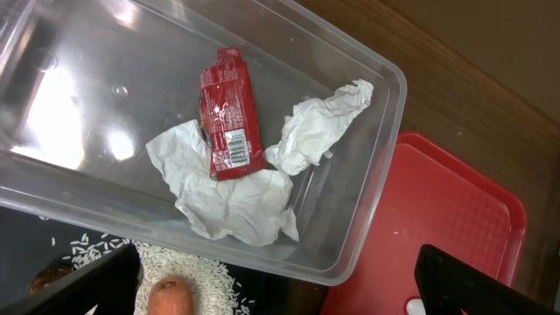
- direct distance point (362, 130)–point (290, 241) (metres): 0.13
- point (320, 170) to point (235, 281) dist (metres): 0.15
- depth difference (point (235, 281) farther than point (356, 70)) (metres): 0.04
